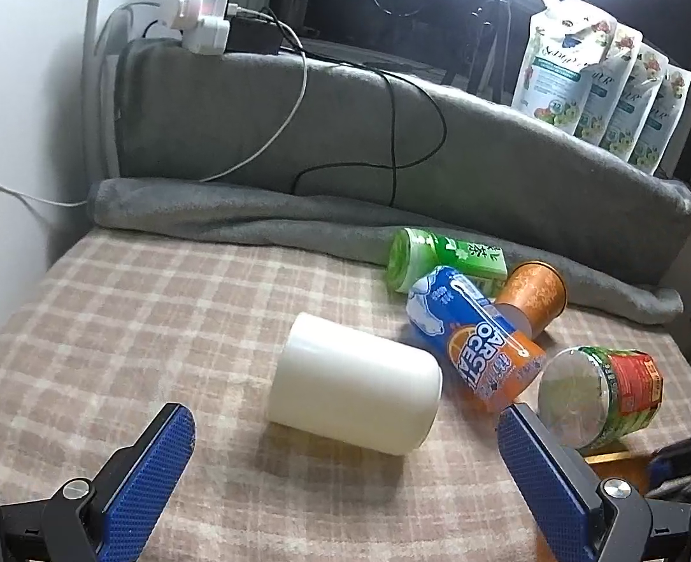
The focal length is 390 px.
[request] Point to a green can.
[reply] (443, 259)
[request] Find the white cup. Give the pixel, then the depth in inches.
[reply] (354, 383), 8.6 inches
[request] Give a pixel on a grey blanket, and its distance along the optical axis in inches.
[reply] (354, 141), 16.2 inches
